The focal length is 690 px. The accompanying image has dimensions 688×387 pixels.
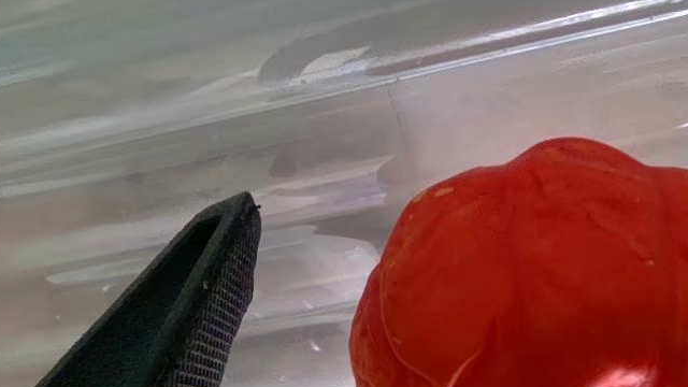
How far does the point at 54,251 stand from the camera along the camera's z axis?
0.571ft

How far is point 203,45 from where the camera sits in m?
0.152

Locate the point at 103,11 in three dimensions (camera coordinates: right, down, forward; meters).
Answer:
(-0.047, -0.036, 0.153)

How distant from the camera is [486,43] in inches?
5.64

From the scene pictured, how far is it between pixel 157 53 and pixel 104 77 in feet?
0.043

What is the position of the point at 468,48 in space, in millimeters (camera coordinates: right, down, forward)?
(26, -30, 144)

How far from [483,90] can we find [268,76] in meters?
0.045

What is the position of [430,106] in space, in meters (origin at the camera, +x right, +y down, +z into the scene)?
(0.019, -0.018, 0.150)

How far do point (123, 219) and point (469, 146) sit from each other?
80 mm

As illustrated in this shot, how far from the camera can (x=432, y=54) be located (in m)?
0.146

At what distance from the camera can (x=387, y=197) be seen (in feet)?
0.521

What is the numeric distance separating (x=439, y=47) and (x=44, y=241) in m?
0.101

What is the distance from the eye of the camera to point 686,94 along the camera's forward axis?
0.140 meters

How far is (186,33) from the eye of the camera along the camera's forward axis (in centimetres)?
15.2

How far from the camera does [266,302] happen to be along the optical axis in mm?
173

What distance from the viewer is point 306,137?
15.6 centimetres
